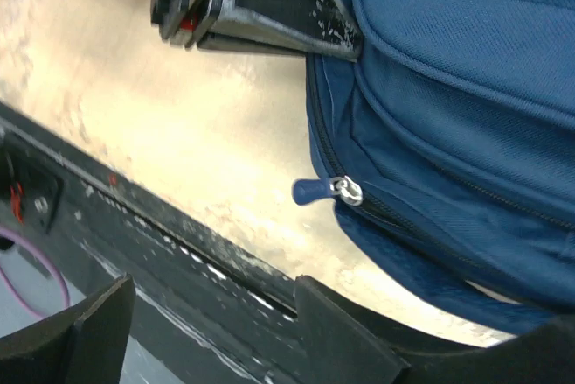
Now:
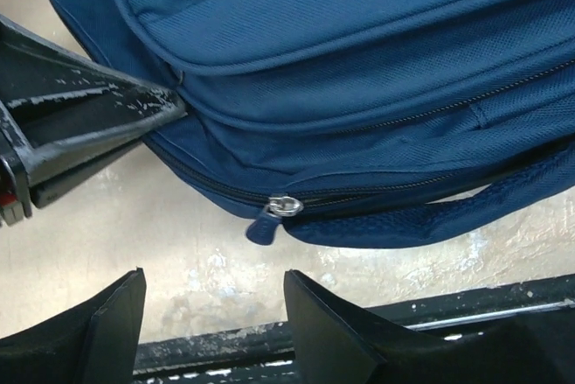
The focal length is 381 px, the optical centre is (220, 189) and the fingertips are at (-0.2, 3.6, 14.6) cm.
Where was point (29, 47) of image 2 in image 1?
out of view
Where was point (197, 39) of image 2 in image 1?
[392, 13]
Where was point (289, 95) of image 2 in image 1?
[427, 110]
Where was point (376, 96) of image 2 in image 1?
[496, 163]
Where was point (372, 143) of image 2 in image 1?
[461, 198]
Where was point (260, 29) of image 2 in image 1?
[446, 40]
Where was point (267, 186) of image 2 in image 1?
[352, 167]
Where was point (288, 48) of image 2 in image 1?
[454, 71]
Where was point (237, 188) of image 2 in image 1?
[334, 151]
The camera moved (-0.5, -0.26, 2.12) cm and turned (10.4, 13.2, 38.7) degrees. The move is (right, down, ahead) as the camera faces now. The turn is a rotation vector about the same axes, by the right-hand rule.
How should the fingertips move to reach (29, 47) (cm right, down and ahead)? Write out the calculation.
Same point in image 1: out of view, so can't triangulate
Depth: about 16.2 cm
Right of the camera: about -8.3 cm
Down from the camera: about -6.1 cm
Offset = (right, down, depth) - fingertips = (-8.3, -6.1, 16.2) - (-0.2, 3.6, 14.6) = (-8.1, -9.7, 1.6) cm
Between the fingers? no
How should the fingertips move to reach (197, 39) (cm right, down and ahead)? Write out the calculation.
Same point in image 1: (392, 13)
Lens distortion: too large to triangulate
Depth: about 15.2 cm
Right of the camera = (x - centre x) * depth / focal length = (197 - 220) * 15.2 / 381 = -0.9 cm
Down from the camera = (y - centre y) * depth / focal length = (39 - 189) * 15.2 / 381 = -6.0 cm
Offset = (right, down, depth) - fingertips = (-0.9, -6.0, 15.2) - (-0.2, 3.6, 14.6) = (-0.7, -9.6, 0.6) cm
Between the fingers? no
